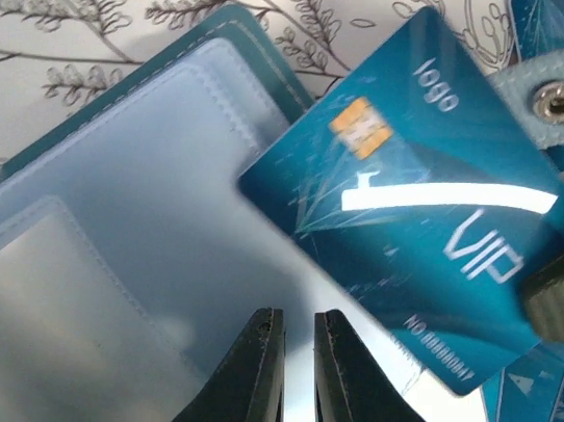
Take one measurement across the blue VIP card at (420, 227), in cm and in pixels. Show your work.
True size ≈ 5.2 cm
Edge pixels: (349, 293), (526, 131)
Size in pixels = √((526 - 349)² + (293 - 131)²) = 240 px
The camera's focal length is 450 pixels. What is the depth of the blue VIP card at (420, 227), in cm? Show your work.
Distance from the camera = focal length · true size / size in pixels = 450 · 5.2 / 240 = 9.8 cm
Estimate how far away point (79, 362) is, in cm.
9.4
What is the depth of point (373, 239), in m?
0.098
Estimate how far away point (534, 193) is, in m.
0.100
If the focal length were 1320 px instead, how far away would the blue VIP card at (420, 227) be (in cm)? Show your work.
Distance from the camera = focal length · true size / size in pixels = 1320 · 5.2 / 240 = 28.6 cm
